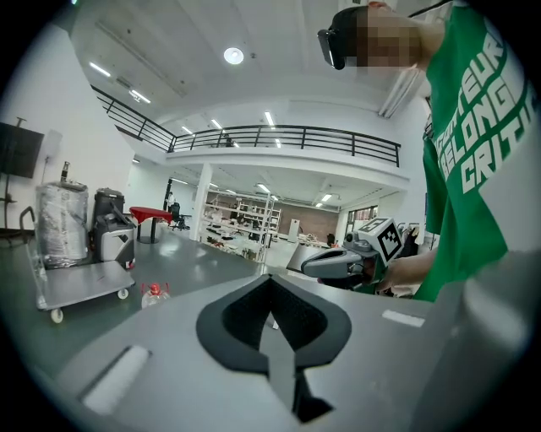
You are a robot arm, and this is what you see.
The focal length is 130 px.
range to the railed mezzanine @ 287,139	3.21m
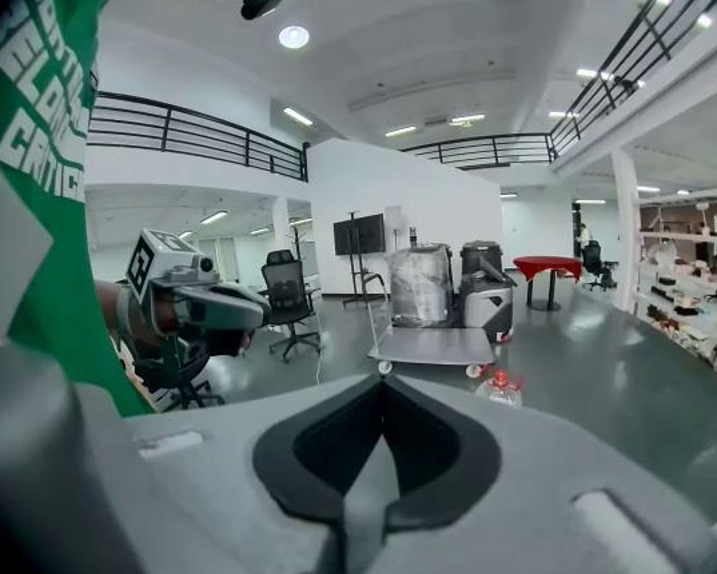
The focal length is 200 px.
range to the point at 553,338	1.62m
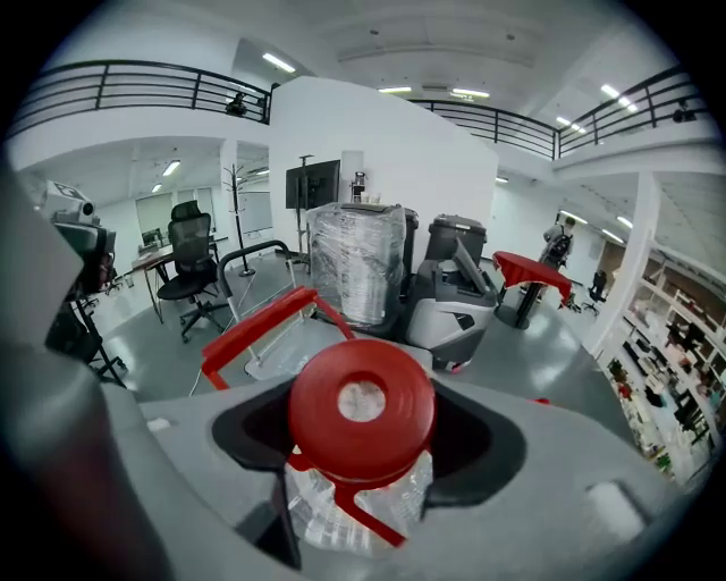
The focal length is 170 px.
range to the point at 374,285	1.16m
